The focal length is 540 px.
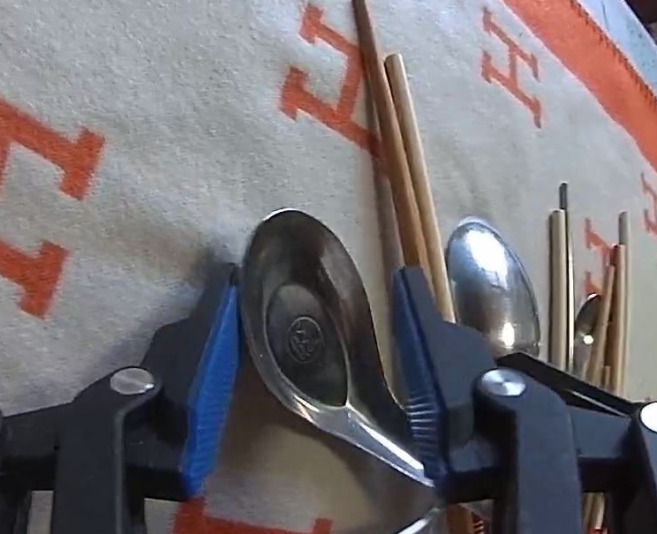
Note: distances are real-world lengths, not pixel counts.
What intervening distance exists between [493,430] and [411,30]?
129 mm

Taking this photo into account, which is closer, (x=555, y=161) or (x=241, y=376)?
(x=241, y=376)

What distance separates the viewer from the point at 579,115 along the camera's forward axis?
0.747ft

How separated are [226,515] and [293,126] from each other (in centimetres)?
8.8

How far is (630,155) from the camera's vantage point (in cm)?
26.2

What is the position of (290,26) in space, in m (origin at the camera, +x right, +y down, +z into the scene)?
(-0.010, -0.061, 0.128)

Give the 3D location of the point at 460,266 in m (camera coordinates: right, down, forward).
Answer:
(0.037, 0.001, 0.150)

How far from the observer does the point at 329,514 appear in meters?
0.116

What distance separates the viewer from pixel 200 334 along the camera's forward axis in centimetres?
9.2

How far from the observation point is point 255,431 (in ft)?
0.356

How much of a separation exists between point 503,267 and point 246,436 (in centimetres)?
9.2

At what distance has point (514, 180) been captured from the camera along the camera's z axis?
180 millimetres

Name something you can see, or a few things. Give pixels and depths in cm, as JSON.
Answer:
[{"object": "steel soup spoon", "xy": [305, 324], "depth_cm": 11.2}]

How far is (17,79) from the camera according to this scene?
0.279 feet

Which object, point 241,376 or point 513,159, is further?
point 513,159

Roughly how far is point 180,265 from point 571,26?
24.9 cm

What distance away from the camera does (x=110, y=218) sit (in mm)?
95

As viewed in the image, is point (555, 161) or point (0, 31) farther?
point (555, 161)
